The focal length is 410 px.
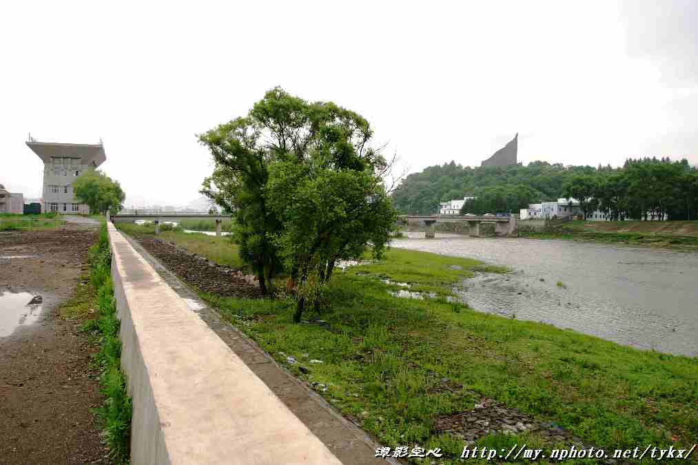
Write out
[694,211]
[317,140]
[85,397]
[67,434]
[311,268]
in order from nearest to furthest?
[67,434], [85,397], [311,268], [317,140], [694,211]

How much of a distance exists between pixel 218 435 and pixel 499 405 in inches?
259

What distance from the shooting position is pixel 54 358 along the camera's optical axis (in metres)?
8.50

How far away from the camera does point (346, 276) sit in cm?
2708

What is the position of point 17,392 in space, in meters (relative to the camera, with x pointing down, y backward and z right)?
(2.72, -6.94, -5.64)

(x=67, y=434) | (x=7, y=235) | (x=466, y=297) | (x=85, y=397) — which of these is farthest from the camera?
(x=7, y=235)

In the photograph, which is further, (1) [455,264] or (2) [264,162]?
(1) [455,264]

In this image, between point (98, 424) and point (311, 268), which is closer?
point (98, 424)

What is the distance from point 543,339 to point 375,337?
5.72 m

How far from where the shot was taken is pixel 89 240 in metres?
34.9

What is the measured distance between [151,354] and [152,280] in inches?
233

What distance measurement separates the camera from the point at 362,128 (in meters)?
16.6

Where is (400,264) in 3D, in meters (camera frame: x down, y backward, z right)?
(2.73, -34.41, 4.36)

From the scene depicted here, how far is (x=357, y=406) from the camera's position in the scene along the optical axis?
25.0ft

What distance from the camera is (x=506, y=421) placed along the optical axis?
7.50m

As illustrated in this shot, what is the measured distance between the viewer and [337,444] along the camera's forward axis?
5.87 metres

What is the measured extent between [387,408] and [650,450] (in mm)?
4380

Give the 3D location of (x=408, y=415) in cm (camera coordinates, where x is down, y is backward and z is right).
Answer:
(333, -743, 109)

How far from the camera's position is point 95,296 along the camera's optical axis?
1410cm

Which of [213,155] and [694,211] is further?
[694,211]

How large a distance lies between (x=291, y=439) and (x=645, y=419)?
26.0 feet

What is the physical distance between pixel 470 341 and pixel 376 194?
5.47 meters

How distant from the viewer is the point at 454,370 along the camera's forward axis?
9898 millimetres
